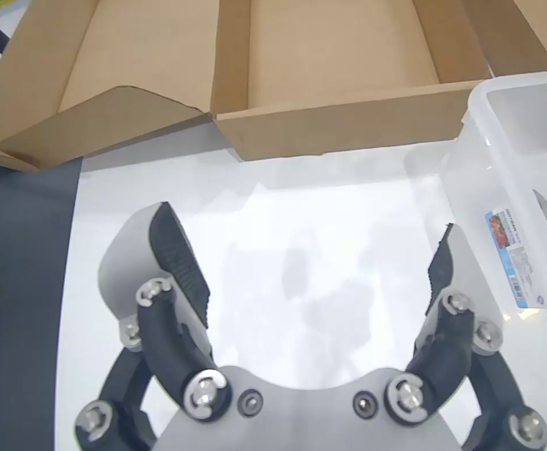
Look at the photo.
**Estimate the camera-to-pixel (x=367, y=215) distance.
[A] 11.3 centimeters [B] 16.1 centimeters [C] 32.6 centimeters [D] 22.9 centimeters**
D

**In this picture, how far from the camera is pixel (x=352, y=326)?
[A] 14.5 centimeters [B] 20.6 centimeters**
B

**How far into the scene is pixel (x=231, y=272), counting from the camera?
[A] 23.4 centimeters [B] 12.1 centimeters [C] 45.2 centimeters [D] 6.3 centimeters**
A

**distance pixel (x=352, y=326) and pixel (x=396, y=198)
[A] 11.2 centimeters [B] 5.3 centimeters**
A

